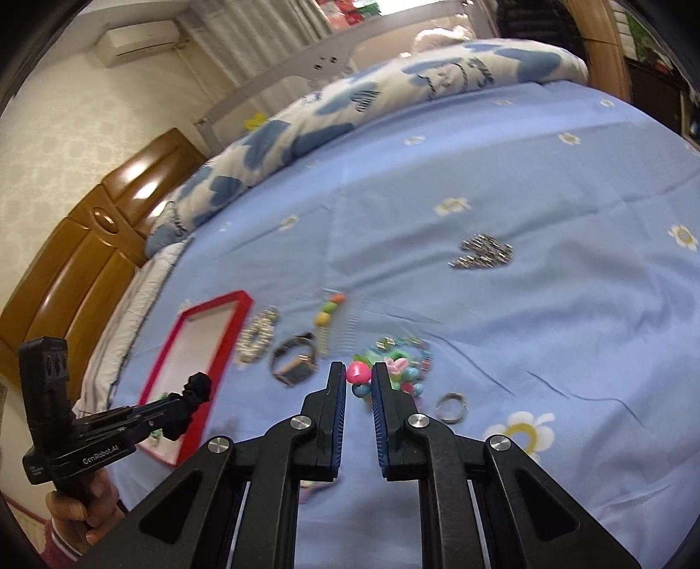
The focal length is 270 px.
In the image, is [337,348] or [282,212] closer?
[337,348]

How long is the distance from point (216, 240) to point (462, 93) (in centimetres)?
88.1

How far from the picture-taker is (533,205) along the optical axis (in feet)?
0.882

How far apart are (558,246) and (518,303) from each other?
0.294 feet

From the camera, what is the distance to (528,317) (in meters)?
0.197

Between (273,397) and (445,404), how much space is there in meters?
0.179

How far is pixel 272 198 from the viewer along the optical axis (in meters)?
0.697

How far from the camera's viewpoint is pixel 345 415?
221 mm

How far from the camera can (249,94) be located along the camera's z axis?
1.220 metres

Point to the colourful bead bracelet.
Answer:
[359, 391]

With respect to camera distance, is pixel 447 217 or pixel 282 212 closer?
pixel 447 217

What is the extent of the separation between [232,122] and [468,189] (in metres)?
1.746

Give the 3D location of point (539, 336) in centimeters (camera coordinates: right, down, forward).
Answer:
(14.9, 2.9, 18.2)

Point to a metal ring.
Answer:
(450, 407)

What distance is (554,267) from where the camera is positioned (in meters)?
0.208

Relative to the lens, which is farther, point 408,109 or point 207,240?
point 207,240

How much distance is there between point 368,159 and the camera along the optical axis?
1.857 feet

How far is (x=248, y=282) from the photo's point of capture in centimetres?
46.1

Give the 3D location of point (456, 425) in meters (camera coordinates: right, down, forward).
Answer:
(0.072, 0.090, 0.171)
